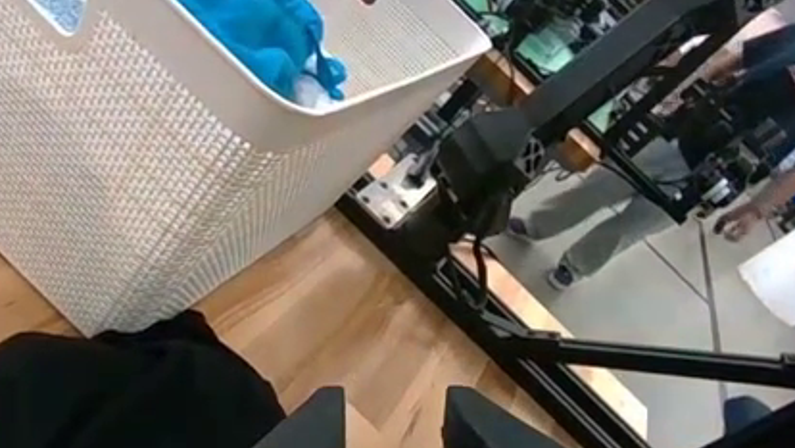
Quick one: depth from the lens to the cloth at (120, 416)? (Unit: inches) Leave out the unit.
13.2
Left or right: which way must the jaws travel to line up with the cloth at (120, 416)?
left
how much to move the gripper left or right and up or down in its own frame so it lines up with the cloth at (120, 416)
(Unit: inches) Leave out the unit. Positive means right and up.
[-5.2, -4.4]
